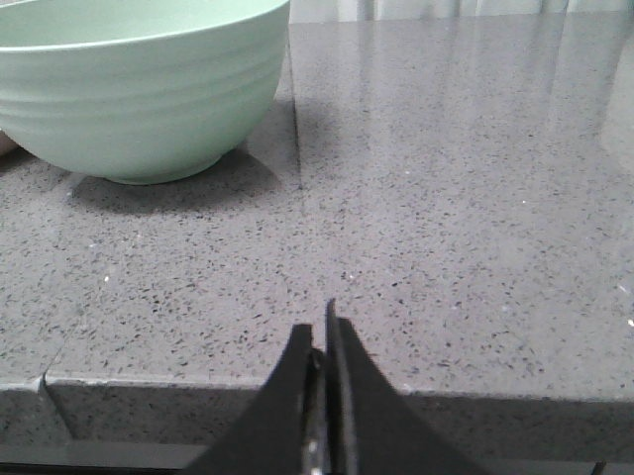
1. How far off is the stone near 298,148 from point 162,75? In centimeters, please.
13.1 centimeters
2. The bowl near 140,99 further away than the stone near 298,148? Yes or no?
No
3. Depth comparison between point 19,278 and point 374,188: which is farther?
Point 374,188
